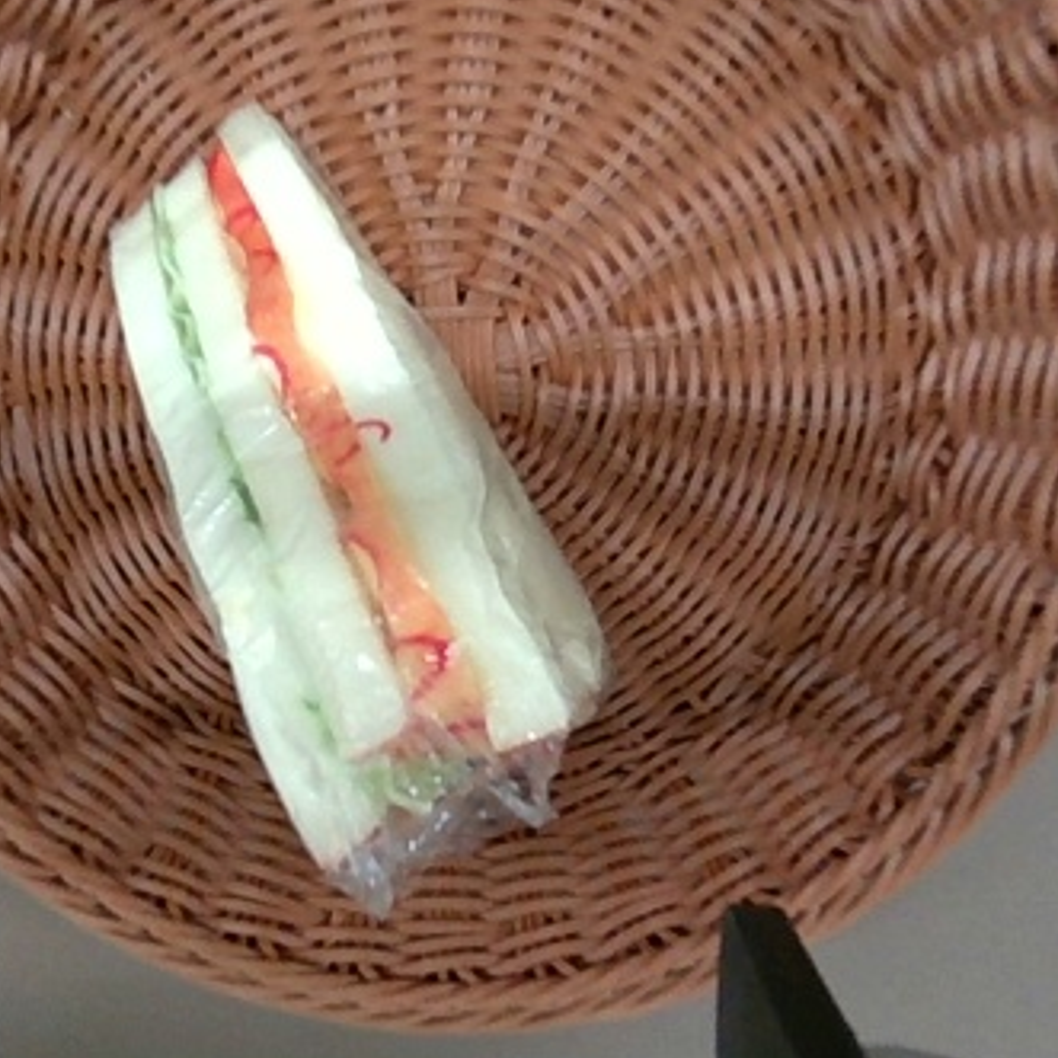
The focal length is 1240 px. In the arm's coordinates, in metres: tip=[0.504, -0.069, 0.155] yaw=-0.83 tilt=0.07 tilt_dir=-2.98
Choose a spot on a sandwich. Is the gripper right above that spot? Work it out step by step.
Sandwich: at (350, 570)
Going straight down, the gripper lands at: (384, 820)
Gap right in the picture ≈ -0.007 m
Gap up in the picture ≈ 0.036 m
Picture right, in the arm's axes = (cos(yaw), sin(yaw)) = (cos(-0.83), sin(-0.83)) = (0.675, -0.738)
Picture up, in the arm's axes = (-sin(yaw), cos(yaw)) = (0.738, 0.675)
Move = gap right × picture right + gap up × picture up = -0.007 × (0.675, -0.738) + 0.036 × (0.738, 0.675) = (0.022, 0.029) m
Goal = tip + move = (0.504, -0.069) + (0.022, 0.029) = (0.526, -0.040) m
Length of the move = √(0.022² + 0.029²) = 0.036 m
Lined up (within 0.02 m)? 0.036 ≥ 0.02, so no
